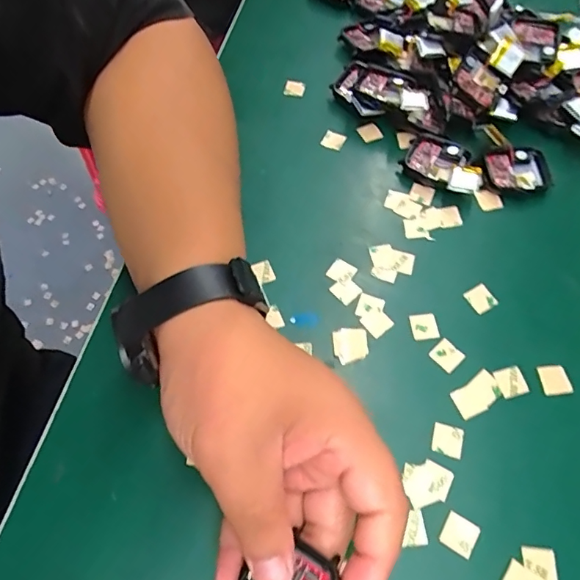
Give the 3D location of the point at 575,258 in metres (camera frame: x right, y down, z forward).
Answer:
(0.183, -0.021, 0.303)

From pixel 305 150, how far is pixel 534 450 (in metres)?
0.249

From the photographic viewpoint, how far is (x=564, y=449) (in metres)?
0.252

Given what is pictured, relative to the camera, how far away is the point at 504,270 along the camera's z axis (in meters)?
0.300

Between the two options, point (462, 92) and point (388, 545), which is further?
point (462, 92)

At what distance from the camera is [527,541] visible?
233 mm

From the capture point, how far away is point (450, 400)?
26.5 cm

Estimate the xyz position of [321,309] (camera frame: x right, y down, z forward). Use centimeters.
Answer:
(1.9, 1.2, 29.3)

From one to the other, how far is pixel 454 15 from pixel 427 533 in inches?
14.00

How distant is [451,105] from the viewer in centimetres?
34.1

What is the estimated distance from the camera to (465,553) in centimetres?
23.0

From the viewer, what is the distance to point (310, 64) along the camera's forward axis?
391 millimetres

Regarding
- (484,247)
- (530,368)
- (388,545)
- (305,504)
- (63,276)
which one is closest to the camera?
(388,545)

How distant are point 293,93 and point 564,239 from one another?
0.228m

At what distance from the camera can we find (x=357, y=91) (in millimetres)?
348

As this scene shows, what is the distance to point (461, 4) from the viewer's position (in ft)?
1.218

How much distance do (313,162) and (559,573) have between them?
0.285 meters

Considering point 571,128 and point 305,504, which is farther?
point 571,128

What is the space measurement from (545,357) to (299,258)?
15.9 cm

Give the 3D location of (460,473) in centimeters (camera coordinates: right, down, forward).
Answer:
(9.0, 9.7, 24.7)

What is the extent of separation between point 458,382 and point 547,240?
11.7 centimetres

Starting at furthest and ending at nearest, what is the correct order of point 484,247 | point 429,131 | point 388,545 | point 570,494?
point 429,131 > point 484,247 > point 570,494 > point 388,545

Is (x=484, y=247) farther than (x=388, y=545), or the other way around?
(x=484, y=247)
